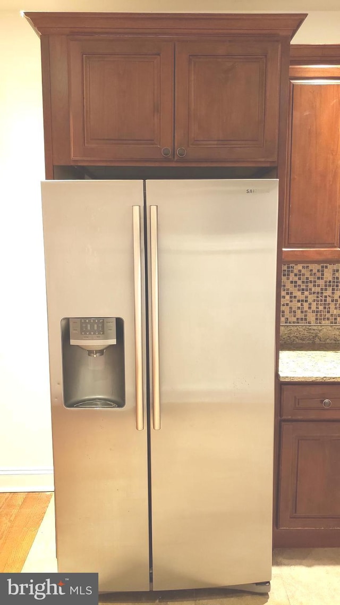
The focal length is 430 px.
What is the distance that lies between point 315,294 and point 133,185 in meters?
1.44

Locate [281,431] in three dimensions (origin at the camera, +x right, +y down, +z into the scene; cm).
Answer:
(53, 62, 204)

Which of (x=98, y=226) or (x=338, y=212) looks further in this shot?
(x=338, y=212)

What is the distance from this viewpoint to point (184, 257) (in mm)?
1740

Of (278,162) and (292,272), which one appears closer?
(278,162)

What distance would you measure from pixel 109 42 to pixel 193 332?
1.22 metres

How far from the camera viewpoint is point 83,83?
1737 mm

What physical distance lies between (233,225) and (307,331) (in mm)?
1170

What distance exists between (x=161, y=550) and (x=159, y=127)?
1.81 m

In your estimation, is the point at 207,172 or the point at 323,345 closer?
the point at 207,172

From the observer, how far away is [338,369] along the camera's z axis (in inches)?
83.0

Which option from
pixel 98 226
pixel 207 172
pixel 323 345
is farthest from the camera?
pixel 323 345

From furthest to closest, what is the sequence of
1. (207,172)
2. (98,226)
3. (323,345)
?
1. (323,345)
2. (207,172)
3. (98,226)

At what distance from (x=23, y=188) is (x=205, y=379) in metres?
1.57

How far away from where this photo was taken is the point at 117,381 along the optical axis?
6.09ft

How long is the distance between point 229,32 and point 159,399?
1.52 metres

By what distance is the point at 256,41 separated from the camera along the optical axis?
5.72 ft

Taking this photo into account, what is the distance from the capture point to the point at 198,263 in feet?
5.74

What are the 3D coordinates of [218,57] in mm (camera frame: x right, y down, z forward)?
(198, -997, 1743)

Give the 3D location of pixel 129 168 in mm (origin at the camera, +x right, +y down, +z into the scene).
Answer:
(-189, -624, 1989)

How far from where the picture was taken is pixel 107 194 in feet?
5.56

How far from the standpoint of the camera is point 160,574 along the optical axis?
189cm

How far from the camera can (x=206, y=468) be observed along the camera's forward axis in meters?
1.84
